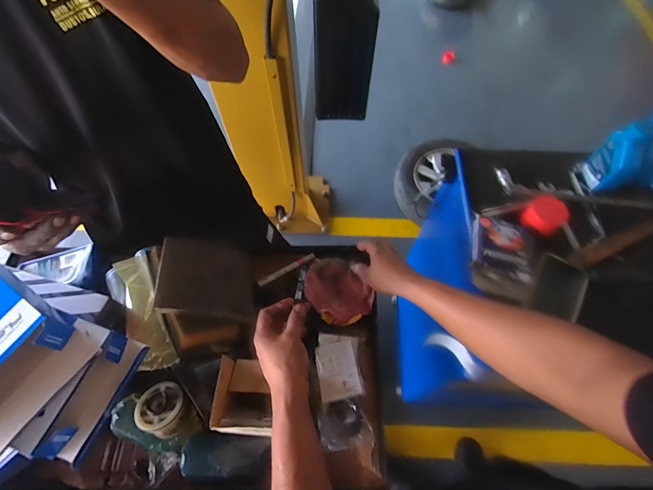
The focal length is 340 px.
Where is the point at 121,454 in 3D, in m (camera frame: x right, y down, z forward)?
(-0.362, 0.368, 0.621)

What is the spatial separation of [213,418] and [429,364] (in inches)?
37.17

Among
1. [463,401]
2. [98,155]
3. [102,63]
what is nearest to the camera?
[102,63]

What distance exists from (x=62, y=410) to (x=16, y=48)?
1.576ft

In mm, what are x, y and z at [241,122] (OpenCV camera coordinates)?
(-386, -561, 1556)

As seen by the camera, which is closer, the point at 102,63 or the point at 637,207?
the point at 102,63

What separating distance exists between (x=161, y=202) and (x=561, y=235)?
74.8cm

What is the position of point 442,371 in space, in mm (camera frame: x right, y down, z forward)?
(418, 454, 1241)

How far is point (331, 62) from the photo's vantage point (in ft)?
3.627

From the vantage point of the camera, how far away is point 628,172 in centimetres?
61.9

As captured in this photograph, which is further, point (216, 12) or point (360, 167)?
point (360, 167)

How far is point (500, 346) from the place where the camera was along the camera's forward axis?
42.0 centimetres

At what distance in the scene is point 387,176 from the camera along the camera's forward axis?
6.066 ft

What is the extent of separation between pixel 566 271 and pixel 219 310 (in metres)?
0.623

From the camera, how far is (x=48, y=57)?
45.5cm

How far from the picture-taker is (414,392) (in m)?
1.296

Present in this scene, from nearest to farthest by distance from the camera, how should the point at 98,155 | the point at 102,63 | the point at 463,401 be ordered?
the point at 102,63
the point at 98,155
the point at 463,401

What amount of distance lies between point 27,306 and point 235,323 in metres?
0.298

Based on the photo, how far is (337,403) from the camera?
0.636m

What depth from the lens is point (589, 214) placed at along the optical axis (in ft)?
2.056

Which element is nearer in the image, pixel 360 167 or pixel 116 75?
pixel 116 75

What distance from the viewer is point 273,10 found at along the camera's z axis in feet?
2.953

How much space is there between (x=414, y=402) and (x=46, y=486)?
1.082 meters
